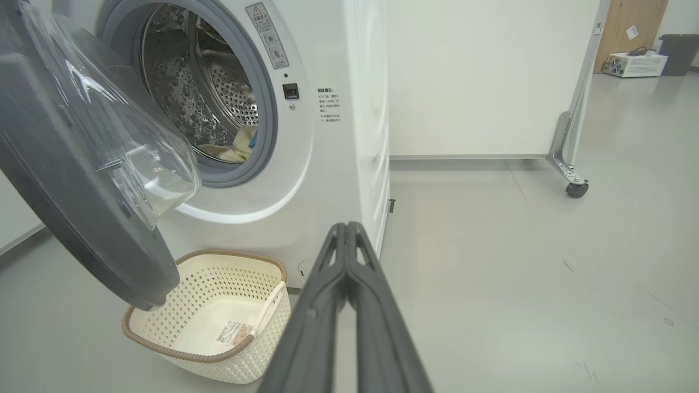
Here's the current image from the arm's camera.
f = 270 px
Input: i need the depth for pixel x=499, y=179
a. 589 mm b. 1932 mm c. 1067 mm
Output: c
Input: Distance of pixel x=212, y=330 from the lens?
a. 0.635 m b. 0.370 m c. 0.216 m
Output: a
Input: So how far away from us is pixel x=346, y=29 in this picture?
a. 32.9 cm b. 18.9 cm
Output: a
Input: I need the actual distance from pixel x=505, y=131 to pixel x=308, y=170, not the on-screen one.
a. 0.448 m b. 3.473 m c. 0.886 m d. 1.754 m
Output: c
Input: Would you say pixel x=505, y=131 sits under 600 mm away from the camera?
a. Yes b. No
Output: b
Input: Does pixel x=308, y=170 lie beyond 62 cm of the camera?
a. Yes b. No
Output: b
